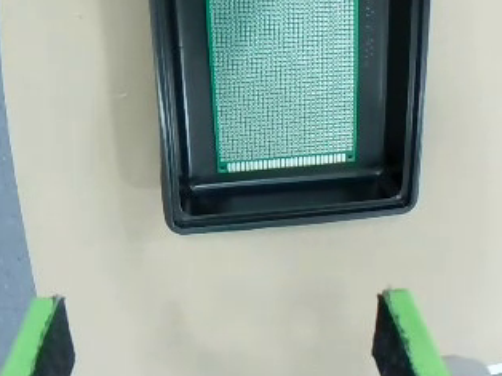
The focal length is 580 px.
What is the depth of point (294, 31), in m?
0.29
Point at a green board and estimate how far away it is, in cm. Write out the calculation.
Pixel: (283, 63)
Edge pixels: (210, 65), (357, 56)
Span in the image = √((357 − 210)² + (65 − 56)²) = 147 px
Physical span ≈ 7.9 cm
Distance from the camera = focal length × physical span ÷ span in the image = 580 × 7.9 ÷ 147 = 31.2 cm
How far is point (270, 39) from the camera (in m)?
0.30
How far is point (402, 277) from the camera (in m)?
0.36
